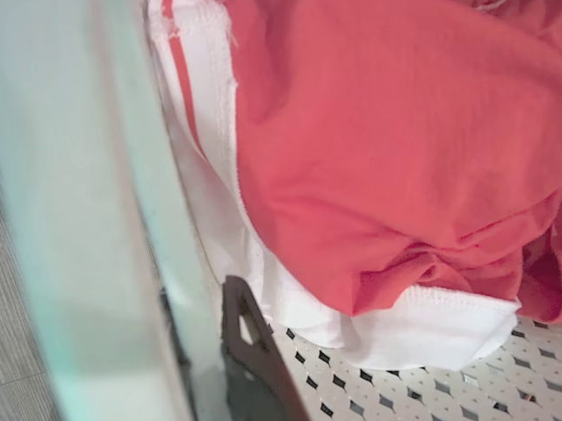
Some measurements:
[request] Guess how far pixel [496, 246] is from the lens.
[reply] 17.4 cm.
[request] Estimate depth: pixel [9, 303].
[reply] 36.5 cm.
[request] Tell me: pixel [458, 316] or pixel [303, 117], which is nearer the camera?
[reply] Pixel [303, 117].
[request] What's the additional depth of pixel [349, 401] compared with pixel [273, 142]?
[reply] 4.9 cm.
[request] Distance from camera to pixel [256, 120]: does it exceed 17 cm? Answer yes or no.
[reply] No.
